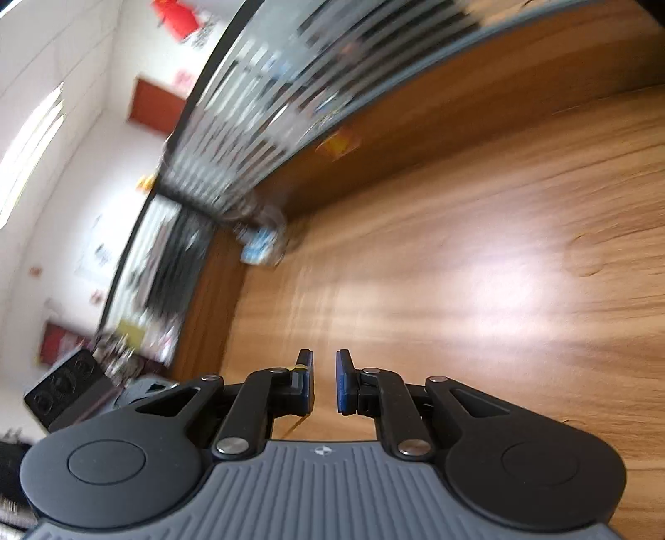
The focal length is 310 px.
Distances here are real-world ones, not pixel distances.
Question: What's the spatial distance between the point at (210, 143) and the point at (570, 274)? A rough figure will do.
Answer: About 23 inches.

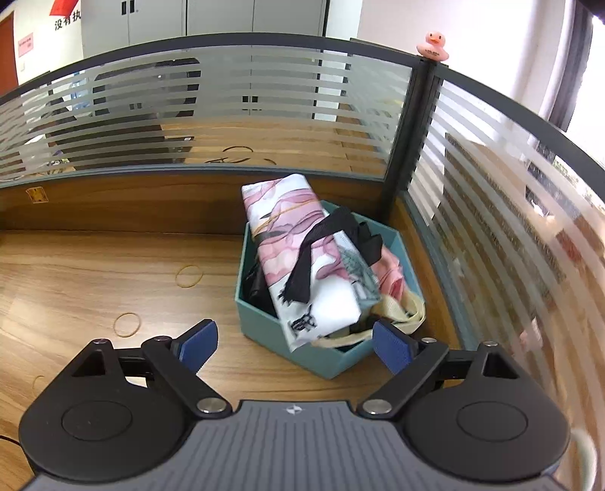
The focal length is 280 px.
Question: What's the spatial distance between the point at (352, 143) and the point at (301, 275)? A rough figure will do.
Answer: About 10 inches.

